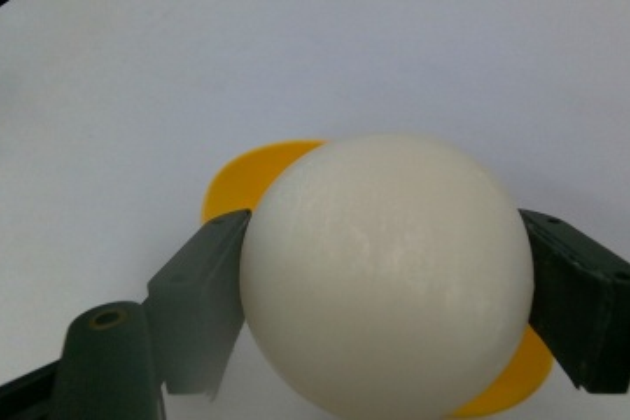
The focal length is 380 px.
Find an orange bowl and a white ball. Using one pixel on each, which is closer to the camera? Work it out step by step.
Orange bowl: at (240, 179), depth ≈ 15.1 cm
White ball: at (385, 277), depth ≈ 6.9 cm
Comparison: 6.9 < 15.1
Closer: white ball
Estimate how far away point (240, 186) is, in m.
0.151
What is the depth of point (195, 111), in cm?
24.1
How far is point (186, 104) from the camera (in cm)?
24.4
